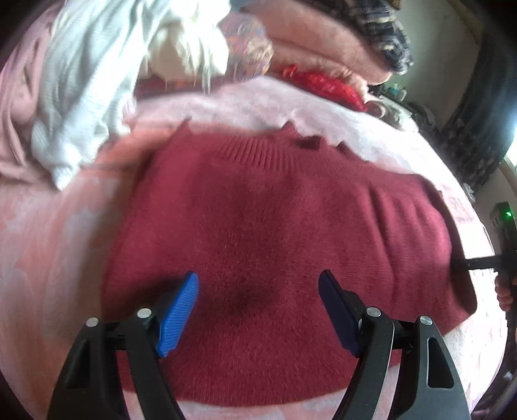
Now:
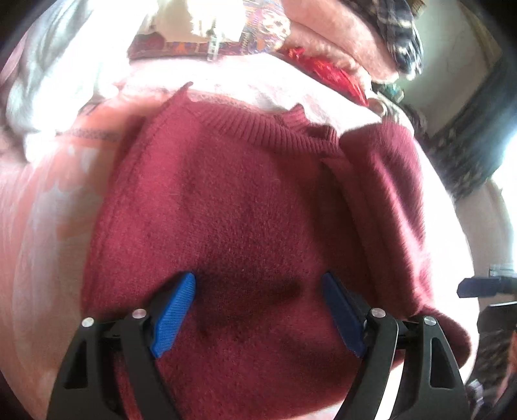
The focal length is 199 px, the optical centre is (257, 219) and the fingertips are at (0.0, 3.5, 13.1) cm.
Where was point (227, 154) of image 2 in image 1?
[222, 174]
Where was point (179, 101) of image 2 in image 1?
[182, 135]
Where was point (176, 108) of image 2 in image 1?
[179, 142]
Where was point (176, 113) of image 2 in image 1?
[179, 146]
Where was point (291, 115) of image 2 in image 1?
[282, 132]
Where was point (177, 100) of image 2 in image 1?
[180, 134]
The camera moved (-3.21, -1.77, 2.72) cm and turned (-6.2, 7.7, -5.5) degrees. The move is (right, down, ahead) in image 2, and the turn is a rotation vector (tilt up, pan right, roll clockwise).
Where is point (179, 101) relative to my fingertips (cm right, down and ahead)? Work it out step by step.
Match in image 1: (182, 135)
Lens distortion: large, but it mostly cancels out here
Without the rotation = (182, 135) rotated by (6.2, -7.7, 5.5) degrees = (155, 93)
Parallax in x = 155 - 179 = -24 px
Pixels from centre = 155 - 257 = -102 px
Depth = (focal length × move right - pixels from centre × move ahead) / parallax = (199 × (-3.21) - (-102) × 2.72) / (-24) = (-638.79 - (-277.44)) / (-24) = -361.35 / (-24) = 15.1 cm
Right of the camera ≈ -7.3 cm
Down from the camera ≈ -11.0 cm
From the fingertips = (right, down, depth) - fingertips = (-7.3, -11.0, 15.1) - (0.0, 3.5, 13.1) = (-7.3, -14.5, 2.0) cm
Would the fingertips close on that exact spot? no
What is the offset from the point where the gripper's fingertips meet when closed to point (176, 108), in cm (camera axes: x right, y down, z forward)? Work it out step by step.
Match in image 1: (179, 142)
Lens distortion: large, but it mostly cancels out here
Without the rotation = (179, 142) rotated by (6.2, -7.7, 5.5) degrees = (151, 100)
Parallax in x = 151 - 176 = -25 px
Pixels from centre = 151 - 257 = -106 px
Depth = (focal length × move right - pixels from centre × move ahead) / parallax = (199 × (-3.21) - (-106) × 2.72) / (-25) = (-638.79 - (-288.32)) / (-25) = -350.47 / (-25) = 14.0 cm
Right of the camera ≈ -6.9 cm
Down from the camera ≈ -9.4 cm
From the fingertips = (right, down, depth) - fingertips = (-6.9, -9.4, 14.0) - (0.0, 3.5, 13.1) = (-6.9, -12.9, 0.9) cm
Would the fingertips close on that exact spot? no
